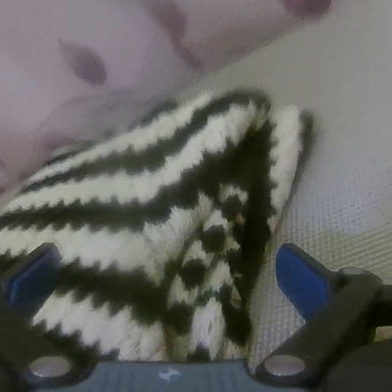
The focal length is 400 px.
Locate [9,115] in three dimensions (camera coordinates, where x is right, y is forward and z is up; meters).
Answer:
(-0.302, 0.592, 0.127)

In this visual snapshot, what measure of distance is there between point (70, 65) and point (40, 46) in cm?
5.5

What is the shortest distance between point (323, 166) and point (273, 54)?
20.1cm

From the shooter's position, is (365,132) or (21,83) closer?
(365,132)

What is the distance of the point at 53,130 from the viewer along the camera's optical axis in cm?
60.7

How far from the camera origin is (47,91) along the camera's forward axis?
561mm

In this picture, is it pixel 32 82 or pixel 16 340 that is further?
pixel 32 82

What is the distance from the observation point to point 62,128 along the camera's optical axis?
0.603 meters

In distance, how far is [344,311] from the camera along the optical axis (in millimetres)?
74

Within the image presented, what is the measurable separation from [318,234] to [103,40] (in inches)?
16.83

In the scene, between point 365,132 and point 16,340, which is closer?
point 16,340

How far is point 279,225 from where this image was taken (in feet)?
0.561

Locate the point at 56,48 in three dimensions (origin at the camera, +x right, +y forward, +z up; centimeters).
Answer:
(-19.4, 51.0, 20.4)

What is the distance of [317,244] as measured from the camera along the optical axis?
0.534ft

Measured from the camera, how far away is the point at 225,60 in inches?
18.13

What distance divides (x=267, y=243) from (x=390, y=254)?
2.01 inches

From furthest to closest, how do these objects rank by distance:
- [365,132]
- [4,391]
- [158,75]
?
[158,75]
[365,132]
[4,391]

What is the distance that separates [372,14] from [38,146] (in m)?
0.540

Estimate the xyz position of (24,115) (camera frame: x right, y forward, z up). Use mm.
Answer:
(-274, 591, 126)

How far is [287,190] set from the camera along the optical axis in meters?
0.179

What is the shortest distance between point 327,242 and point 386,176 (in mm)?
41

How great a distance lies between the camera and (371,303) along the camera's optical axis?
0.251 feet

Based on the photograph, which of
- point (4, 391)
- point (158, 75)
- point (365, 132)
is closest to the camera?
point (4, 391)
